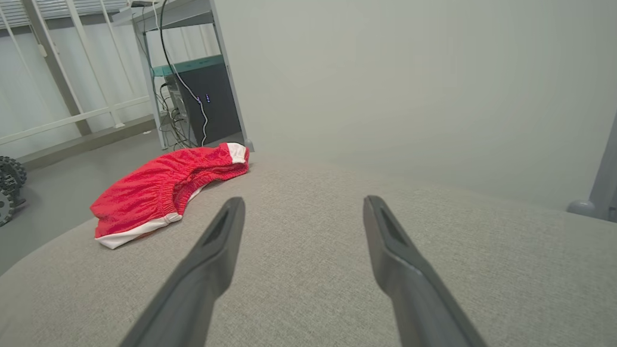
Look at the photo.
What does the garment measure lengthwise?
246 millimetres

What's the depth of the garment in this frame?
403 millimetres

